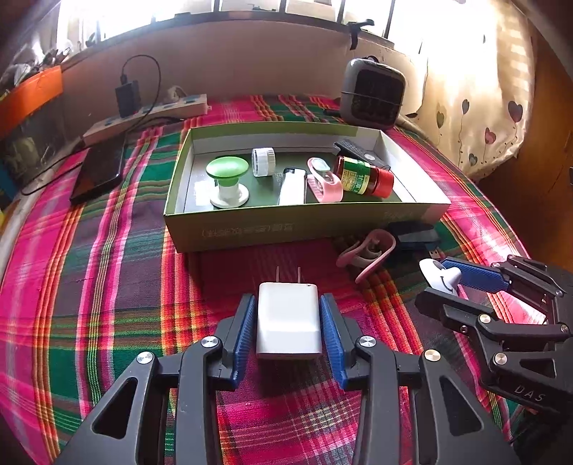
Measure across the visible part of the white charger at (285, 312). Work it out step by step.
Real size: about 3.1 cm
Edges: (257, 312), (318, 312)
Apparent size = 318 - 257 = 61 px
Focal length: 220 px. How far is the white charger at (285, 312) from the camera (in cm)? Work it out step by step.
Depth = focal length * real size / apparent size = 220 * 3.1 / 61 = 11.2 cm
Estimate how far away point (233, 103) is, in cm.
37.1
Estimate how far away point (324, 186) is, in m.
0.173
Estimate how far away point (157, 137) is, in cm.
25.8
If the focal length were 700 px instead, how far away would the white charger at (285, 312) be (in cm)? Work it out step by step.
Depth = focal length * real size / apparent size = 700 * 3.1 / 61 = 35.6 cm
